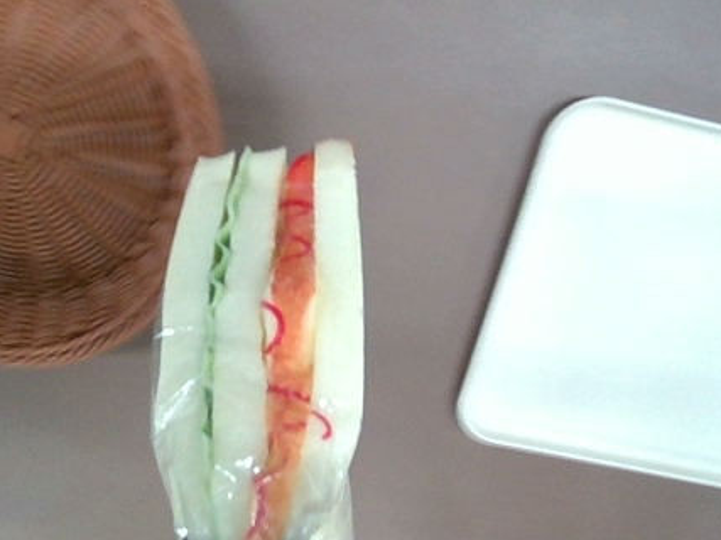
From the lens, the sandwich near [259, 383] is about 6 inches away.
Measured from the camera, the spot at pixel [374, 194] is 18 inches away.
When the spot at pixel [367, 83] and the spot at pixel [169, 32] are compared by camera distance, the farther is the spot at pixel [367, 83].
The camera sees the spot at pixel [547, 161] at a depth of 17 inches.
